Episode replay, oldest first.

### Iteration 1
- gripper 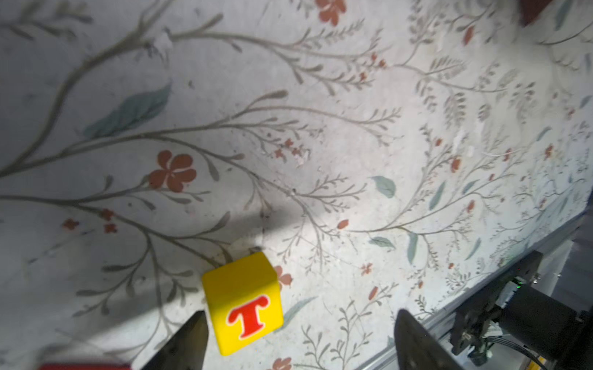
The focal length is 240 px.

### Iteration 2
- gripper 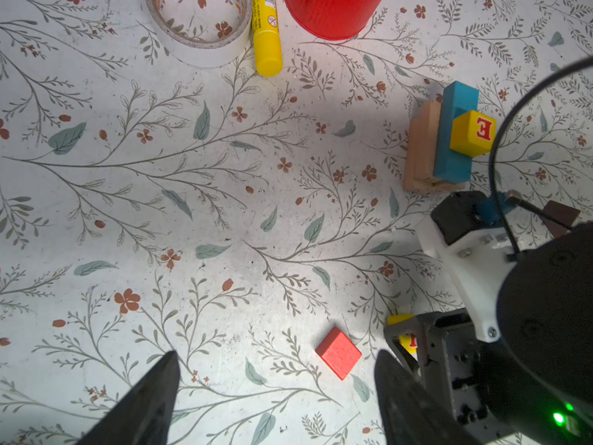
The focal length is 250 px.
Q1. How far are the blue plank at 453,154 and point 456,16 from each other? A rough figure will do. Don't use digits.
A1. twenty centimetres

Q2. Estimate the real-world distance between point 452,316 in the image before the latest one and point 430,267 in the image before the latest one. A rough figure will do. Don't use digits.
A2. eleven centimetres

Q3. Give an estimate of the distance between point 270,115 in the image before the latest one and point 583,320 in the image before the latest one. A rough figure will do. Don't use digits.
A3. thirty-nine centimetres

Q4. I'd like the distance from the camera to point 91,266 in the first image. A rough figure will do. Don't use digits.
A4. nine centimetres

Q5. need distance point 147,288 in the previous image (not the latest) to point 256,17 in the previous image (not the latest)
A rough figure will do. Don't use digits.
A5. eleven centimetres

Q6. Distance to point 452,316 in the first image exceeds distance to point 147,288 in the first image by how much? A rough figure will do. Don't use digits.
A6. seventeen centimetres

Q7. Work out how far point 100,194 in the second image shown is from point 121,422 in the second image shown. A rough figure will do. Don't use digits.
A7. twenty centimetres

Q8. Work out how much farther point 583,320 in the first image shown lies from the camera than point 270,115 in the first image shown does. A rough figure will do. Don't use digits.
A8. sixteen centimetres

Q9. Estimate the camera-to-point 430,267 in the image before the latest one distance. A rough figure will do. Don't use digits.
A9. twenty-one centimetres

